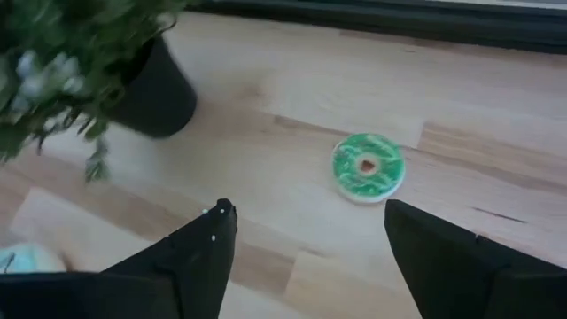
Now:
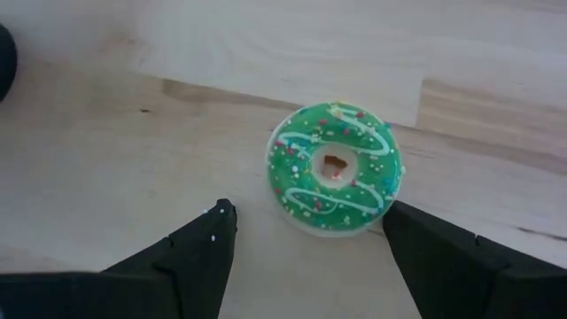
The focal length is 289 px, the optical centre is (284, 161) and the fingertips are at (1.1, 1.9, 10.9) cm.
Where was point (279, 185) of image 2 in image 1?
[338, 171]
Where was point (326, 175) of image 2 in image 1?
[363, 170]
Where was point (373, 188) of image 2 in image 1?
[386, 176]
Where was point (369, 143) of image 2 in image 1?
[387, 154]
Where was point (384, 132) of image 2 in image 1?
[395, 149]
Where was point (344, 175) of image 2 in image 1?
[372, 170]
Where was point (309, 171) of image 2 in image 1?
[354, 165]
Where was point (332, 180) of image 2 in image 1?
[366, 172]
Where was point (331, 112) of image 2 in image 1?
[368, 137]
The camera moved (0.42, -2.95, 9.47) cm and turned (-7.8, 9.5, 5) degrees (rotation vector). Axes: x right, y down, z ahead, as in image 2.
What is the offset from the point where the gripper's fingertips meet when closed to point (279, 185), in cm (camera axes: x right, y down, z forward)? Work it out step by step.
In image 1: (338, 171)
Lens distortion: small
Corrected for the turn = (338, 171) rotated by (7.8, -9.5, -5) degrees = (289, 129)
Disparity in y = 129 - 185 = -56 px
Pixels from centre = 129 - 161 = -32 px
Depth = (focal length × move down - pixels from centre × move ahead) / disparity = (289 × (-2.95) - (-32) × 9.47) / (-56) = (-852.55 - (-303.04)) / (-56) = -549.51 / (-56) = 9.8 cm
Right of the camera = (x - centre x) × depth / focal length = (279 - 284) × 9.8 / 289 = -0.2 cm
Down from the camera = (y - centre y) × depth / focal length = (185 - 161) × 9.8 / 289 = 0.8 cm
From the fingertips = (right, down, depth) - fingertips = (-0.2, 0.8, 9.8) - (1.1, 1.9, 10.9) = (-1.3, -1.1, -1.1) cm
Is that point where the fingertips would close? maybe
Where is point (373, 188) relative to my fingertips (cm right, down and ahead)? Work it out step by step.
In image 1: (386, 176)
Lens distortion: small
Corrected for the turn = (386, 176) rotated by (7.8, -9.5, -5) degrees = (334, 130)
Disparity in y = 130 - 188 = -58 px
Pixels from centre = 130 - 161 = -31 px
Depth = (focal length × move down - pixels from centre × move ahead) / disparity = (289 × (-2.95) - (-31) × 9.47) / (-58) = (-852.55 - (-293.57)) / (-58) = -558.98 / (-58) = 9.6 cm
Right of the camera = (x - centre x) × depth / focal length = (373 - 284) × 9.6 / 289 = 3.0 cm
Down from the camera = (y - centre y) × depth / focal length = (188 - 161) × 9.6 / 289 = 0.9 cm
From the fingertips = (right, down, depth) - fingertips = (3.0, 0.9, 9.6) - (1.1, 1.9, 10.9) = (1.9, -1.0, -1.3) cm
Is that point where the fingertips would close? maybe
